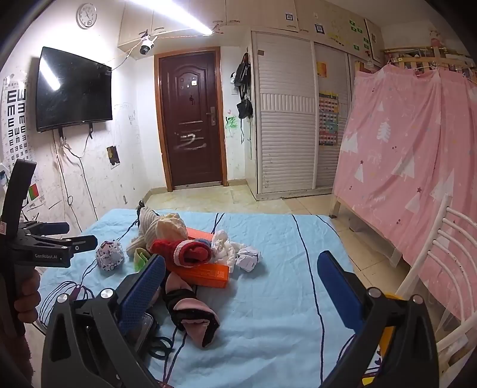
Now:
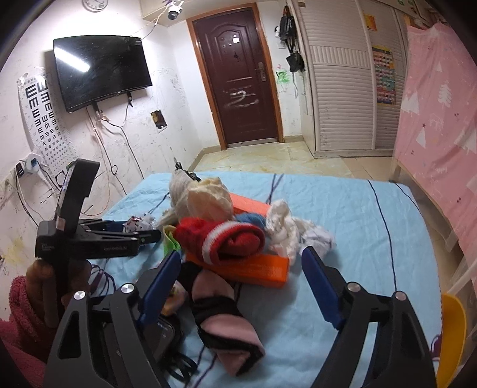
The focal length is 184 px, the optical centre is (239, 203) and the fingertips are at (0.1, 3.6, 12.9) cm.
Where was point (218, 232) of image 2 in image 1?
[183, 244]
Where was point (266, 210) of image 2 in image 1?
[211, 237]
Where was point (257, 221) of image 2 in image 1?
[206, 243]
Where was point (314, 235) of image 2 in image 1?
[245, 251]
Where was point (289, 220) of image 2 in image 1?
[228, 243]
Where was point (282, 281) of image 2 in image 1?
[225, 280]
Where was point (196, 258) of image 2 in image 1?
[168, 261]
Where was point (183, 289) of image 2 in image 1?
[157, 287]
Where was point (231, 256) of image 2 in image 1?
[191, 259]
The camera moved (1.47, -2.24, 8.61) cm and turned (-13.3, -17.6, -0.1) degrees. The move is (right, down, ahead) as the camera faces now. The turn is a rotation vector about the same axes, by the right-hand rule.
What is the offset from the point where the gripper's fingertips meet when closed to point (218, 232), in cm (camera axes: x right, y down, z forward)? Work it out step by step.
Same point in image 1: (183, 244)
Lens distortion: too large to triangulate
Depth ≈ 13.1 cm
Right of the camera = (x - centre x) · depth / focal length = (218 - 239) · 13.1 / 184 = -1.5 cm
Down from the camera = (y - centre y) · depth / focal length = (232 - 203) · 13.1 / 184 = 2.1 cm
From the fingertips = (right, down, depth) - fingertips = (-1.5, 2.1, 13.1) - (0.1, 3.6, 12.9) = (-1.6, -1.5, 0.2) cm
Between the fingers? maybe
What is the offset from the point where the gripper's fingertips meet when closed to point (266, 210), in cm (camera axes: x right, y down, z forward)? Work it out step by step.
Same point in image 1: (211, 237)
Lens distortion: small
Corrected for the turn = (211, 237) rotated by (13.3, 17.6, 0.1) degrees = (268, 194)
Shift in y = 194 - 210 = -16 px
Pixels from centre = 194 - 203 = -9 px
Depth = (focal length · move down - pixels from centre · move ahead) / shift = (184 · (-2.24) - (-9) · 8.61) / (-16) = (-412.16 - (-77.49)) / (-16) = -334.67 / (-16) = 20.9 cm
Right of the camera = (x - centre x) · depth / focal length = (266 - 239) · 20.9 / 184 = 3.1 cm
Down from the camera = (y - centre y) · depth / focal length = (210 - 203) · 20.9 / 184 = 0.8 cm
From the fingertips = (right, down, depth) - fingertips = (3.1, 0.8, 20.9) - (0.1, 3.6, 12.9) = (3.0, -2.8, 8.0) cm
Between the fingers? no
